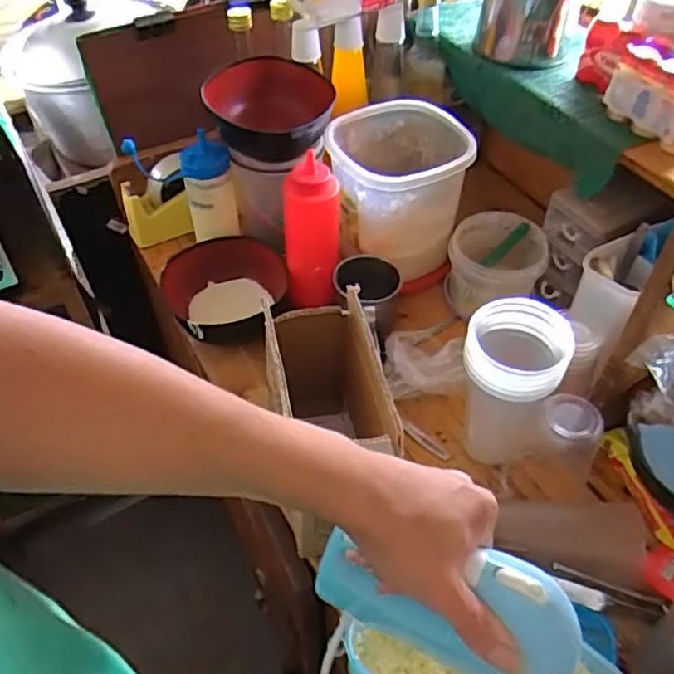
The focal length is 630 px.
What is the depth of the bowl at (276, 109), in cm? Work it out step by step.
Opposite edges: (199, 95), (335, 95)
True span ≈ 17.0 cm
Span in the image = 335 − 199 = 136 px
Distance from the camera = focal length × true span ÷ span in the image = 630 × 17.0 ÷ 136 = 78.8 cm
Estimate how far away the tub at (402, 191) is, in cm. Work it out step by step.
Opposite edges: (403, 98), (404, 284)
True span ≈ 24.5 cm
Span in the image = √((404 − 403)² + (284 − 98)²) = 186 px
Distance from the camera = focal length × true span ÷ span in the image = 630 × 24.5 ÷ 186 = 83.0 cm
